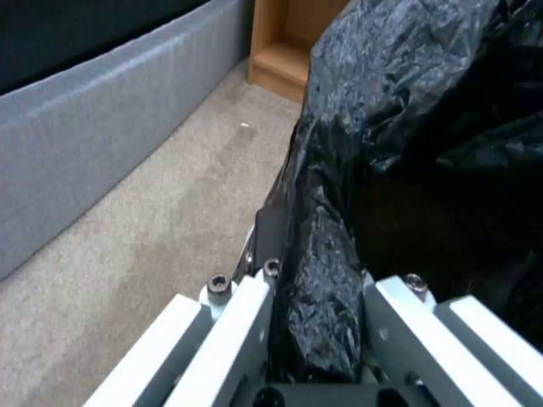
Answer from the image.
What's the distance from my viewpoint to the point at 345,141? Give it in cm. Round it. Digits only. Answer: 11
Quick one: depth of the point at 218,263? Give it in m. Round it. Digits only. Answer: 0.51
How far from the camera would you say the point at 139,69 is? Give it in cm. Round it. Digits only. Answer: 53
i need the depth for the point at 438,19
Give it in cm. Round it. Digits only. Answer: 11
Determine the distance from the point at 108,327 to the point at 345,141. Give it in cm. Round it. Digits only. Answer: 43
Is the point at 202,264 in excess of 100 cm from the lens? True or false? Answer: false
